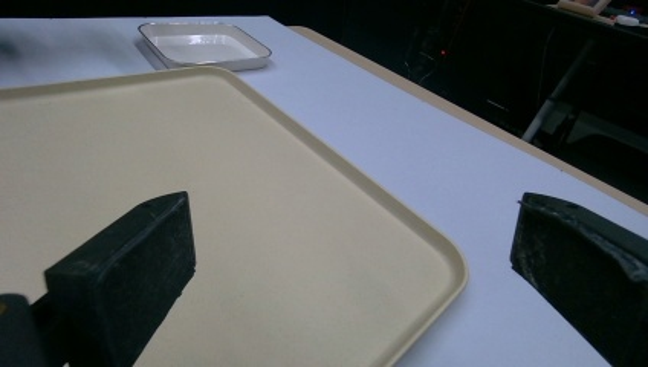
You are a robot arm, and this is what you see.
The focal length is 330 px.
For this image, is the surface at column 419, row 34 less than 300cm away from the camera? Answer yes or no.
Yes.
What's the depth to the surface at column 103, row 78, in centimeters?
34.4cm.
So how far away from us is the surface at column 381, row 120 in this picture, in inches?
16.4in.
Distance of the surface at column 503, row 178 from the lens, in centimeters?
36.1cm.
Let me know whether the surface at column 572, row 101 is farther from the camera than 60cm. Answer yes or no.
Yes.
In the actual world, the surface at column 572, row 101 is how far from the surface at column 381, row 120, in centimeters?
129.7cm.
